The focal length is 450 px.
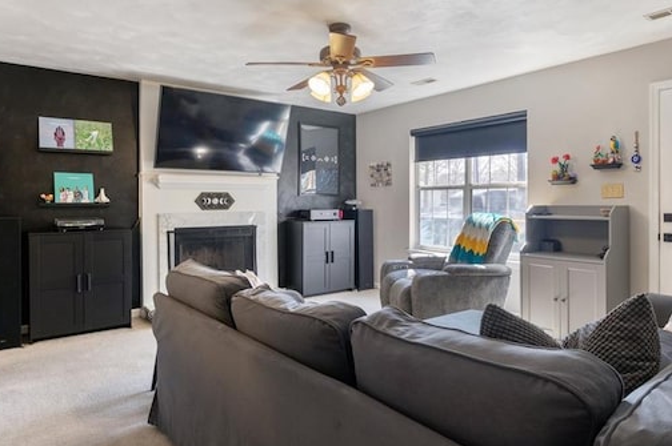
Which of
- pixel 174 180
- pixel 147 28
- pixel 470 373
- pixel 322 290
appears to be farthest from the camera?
pixel 322 290

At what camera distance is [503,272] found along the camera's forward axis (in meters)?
4.04

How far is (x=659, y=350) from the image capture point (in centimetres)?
116

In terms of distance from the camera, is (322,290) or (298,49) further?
(322,290)

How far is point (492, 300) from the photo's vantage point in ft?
13.5

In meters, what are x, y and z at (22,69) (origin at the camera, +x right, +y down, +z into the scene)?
(-2.89, -1.42, 4.20)

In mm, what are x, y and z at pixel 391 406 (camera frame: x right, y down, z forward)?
(133, 437, 1095)

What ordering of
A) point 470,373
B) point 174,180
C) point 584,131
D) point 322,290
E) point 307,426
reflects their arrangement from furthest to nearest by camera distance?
point 322,290 > point 174,180 > point 584,131 > point 307,426 > point 470,373

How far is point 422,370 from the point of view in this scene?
3.37 ft

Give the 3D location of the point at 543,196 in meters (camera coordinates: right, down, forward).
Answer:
(2.02, -0.26, 4.39)

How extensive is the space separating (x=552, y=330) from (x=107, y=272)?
406 centimetres

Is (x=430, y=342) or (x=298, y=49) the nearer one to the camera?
(x=430, y=342)

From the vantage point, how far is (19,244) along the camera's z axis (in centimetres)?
387

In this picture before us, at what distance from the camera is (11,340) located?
3858 mm

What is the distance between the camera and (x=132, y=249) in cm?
475

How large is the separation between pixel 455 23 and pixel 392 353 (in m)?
2.80

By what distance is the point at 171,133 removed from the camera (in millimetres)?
4829

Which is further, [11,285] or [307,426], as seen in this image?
[11,285]

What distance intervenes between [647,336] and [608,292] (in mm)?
2832

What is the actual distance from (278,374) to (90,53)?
367 centimetres

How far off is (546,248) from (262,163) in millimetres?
3341

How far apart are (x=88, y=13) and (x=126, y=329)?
279 centimetres

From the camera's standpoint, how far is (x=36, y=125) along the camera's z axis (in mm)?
4271
